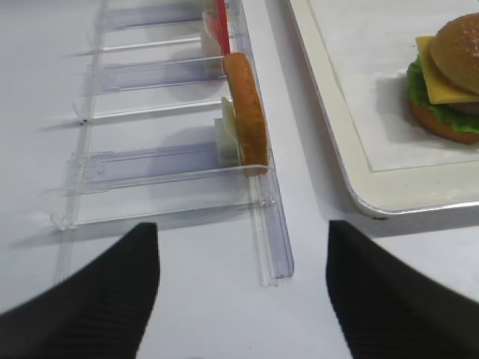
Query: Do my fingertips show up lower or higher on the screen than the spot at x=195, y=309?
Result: higher
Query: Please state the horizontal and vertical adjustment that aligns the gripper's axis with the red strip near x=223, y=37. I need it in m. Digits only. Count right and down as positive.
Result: (-0.014, -0.054)
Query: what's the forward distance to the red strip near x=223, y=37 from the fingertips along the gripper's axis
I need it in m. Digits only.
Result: 0.252
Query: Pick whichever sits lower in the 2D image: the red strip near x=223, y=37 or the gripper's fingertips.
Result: the gripper's fingertips
